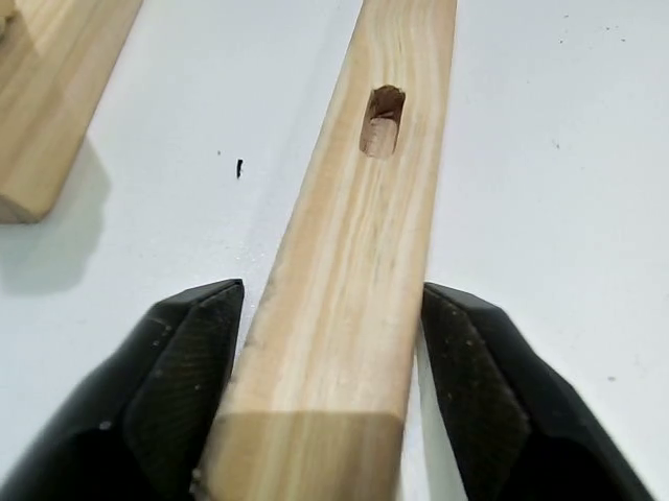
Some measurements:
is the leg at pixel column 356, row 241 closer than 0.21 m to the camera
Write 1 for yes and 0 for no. 1
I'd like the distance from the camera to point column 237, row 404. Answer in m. 0.070 m
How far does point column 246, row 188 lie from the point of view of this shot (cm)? 11.7 cm
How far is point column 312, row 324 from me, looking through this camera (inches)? 3.1 in
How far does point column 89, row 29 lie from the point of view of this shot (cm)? 12.3 cm
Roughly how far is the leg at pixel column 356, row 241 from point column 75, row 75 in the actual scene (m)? 0.128 m
